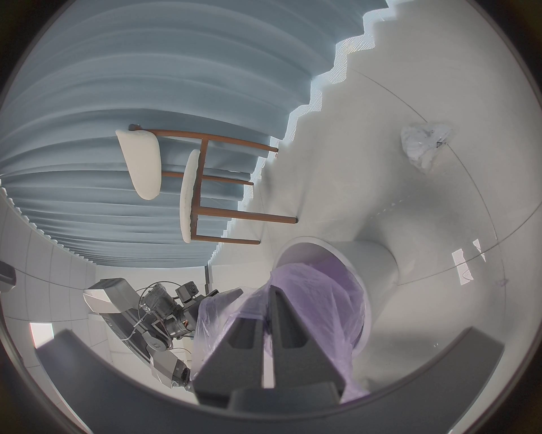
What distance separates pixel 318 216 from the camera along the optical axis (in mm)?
515

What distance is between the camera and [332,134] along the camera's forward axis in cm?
45.5

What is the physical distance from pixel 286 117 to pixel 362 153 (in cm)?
45.3

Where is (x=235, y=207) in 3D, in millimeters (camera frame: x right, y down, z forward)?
(-307, -90, 1200)

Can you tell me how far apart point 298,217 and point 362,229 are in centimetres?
28.2

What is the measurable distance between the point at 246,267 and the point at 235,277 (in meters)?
0.360

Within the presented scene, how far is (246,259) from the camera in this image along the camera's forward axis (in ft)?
3.578

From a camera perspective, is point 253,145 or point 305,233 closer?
point 305,233

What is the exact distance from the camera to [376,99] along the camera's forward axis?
0.970 feet

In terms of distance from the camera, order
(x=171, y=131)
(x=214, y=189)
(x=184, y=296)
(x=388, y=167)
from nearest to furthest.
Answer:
(x=184, y=296) < (x=388, y=167) < (x=171, y=131) < (x=214, y=189)

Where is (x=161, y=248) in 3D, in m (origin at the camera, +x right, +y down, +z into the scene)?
(-1.513, 0.413, 1.700)

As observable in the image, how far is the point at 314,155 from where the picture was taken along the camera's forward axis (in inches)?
20.86

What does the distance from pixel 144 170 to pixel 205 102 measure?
1.432ft

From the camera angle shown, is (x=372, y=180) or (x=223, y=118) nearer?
(x=372, y=180)

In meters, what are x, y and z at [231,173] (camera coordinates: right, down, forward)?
(-0.265, -0.294, 0.918)

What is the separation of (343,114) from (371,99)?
114 mm

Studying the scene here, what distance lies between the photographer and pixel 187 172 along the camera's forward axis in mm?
443

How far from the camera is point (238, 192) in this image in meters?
1.090

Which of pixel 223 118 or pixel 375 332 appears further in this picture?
pixel 223 118

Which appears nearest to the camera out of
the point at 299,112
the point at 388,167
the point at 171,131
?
the point at 388,167

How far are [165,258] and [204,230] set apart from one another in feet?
4.566

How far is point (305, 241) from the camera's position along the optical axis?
23.9 cm

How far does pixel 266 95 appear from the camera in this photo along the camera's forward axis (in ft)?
1.672
